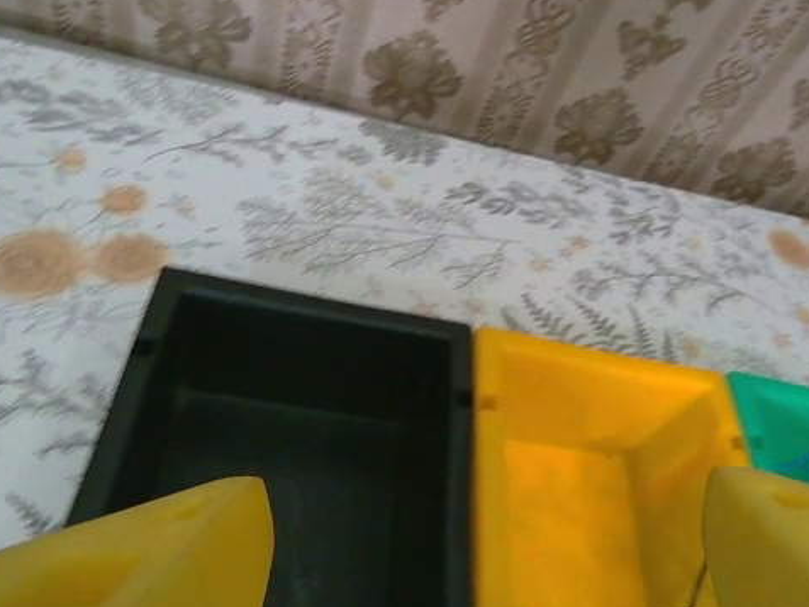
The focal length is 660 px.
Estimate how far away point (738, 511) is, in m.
0.081
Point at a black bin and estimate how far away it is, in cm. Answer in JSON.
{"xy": [295, 417], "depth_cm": 29.7}
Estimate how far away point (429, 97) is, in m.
0.465
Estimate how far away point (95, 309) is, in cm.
30.1
